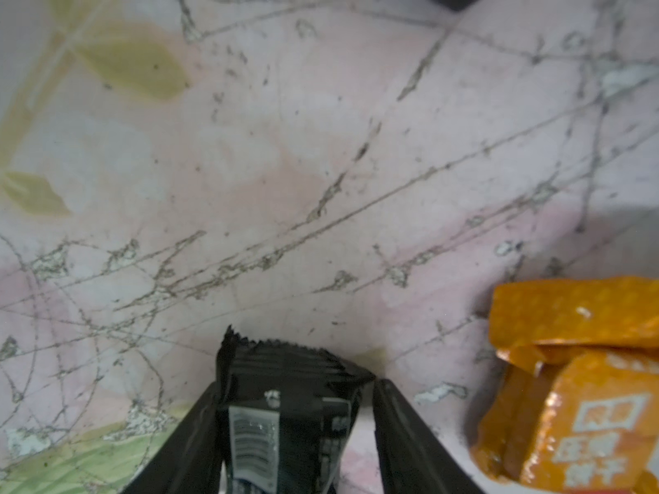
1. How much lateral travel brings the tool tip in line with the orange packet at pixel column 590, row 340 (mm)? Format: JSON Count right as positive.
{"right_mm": 73}
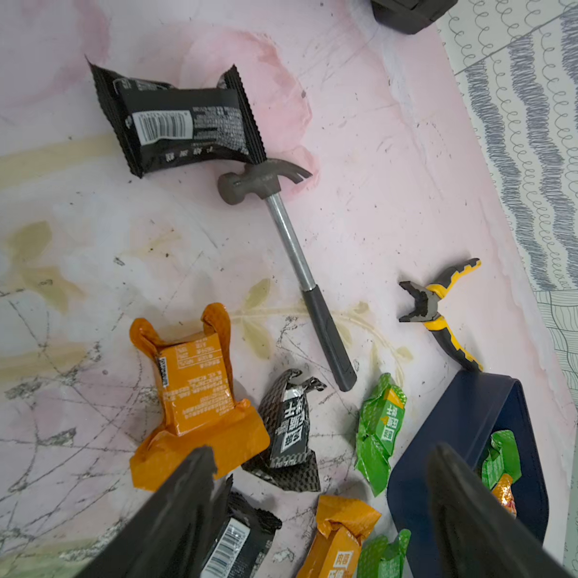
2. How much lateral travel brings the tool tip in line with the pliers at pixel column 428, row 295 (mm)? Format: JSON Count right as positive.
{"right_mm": 108}
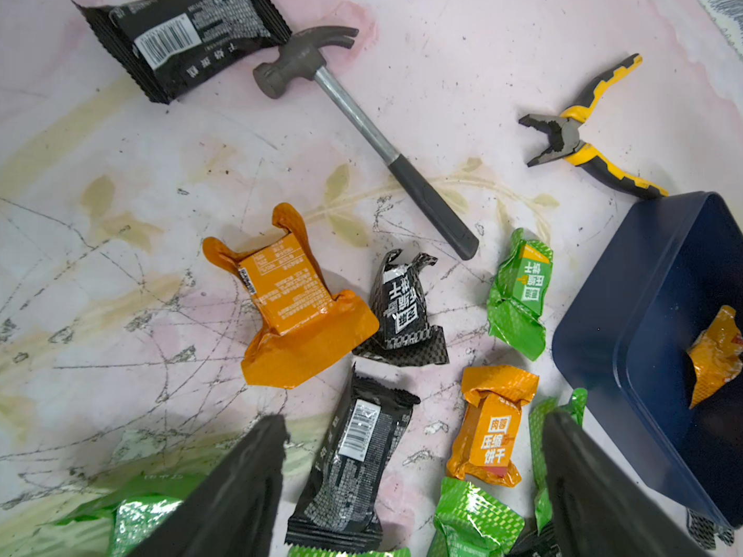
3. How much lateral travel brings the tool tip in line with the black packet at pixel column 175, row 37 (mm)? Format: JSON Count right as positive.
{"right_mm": -112}
